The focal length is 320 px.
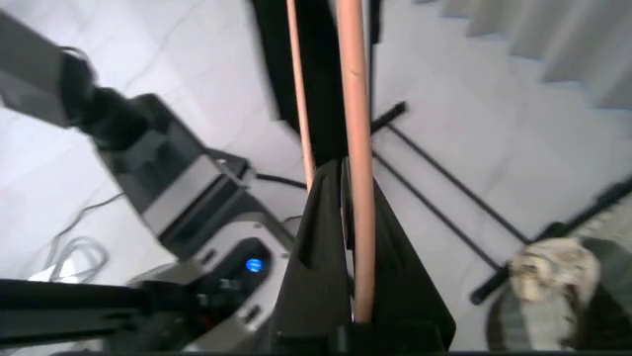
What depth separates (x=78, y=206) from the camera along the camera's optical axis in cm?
138.1

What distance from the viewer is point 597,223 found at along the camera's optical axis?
64.7 centimetres

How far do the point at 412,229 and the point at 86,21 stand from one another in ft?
7.846

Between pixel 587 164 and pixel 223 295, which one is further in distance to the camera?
pixel 587 164

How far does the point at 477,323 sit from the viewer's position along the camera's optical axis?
97.5cm

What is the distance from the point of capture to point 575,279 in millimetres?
534

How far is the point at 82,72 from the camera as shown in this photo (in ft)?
1.486

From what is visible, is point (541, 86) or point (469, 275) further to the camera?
point (541, 86)

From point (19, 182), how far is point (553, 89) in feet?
8.071

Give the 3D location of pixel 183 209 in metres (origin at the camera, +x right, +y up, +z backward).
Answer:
(-0.200, -0.048, -0.486)

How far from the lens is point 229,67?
1.644 metres

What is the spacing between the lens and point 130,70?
1.765m

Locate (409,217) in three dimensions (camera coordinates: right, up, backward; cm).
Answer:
(34.4, -14.3, -116.1)

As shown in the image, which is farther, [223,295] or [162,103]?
[162,103]

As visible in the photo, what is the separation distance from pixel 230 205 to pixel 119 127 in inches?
8.83

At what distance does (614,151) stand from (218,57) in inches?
70.24

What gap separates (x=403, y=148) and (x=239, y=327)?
3.448ft

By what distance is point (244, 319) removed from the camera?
0.412 metres

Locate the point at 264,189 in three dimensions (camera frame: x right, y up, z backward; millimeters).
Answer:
(-203, -47, -1295)

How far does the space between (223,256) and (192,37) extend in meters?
1.727

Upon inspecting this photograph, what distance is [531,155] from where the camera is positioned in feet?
3.978

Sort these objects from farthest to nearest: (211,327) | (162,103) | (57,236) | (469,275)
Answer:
(57,236) > (469,275) > (162,103) > (211,327)

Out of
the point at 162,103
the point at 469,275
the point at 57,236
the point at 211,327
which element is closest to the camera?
the point at 211,327
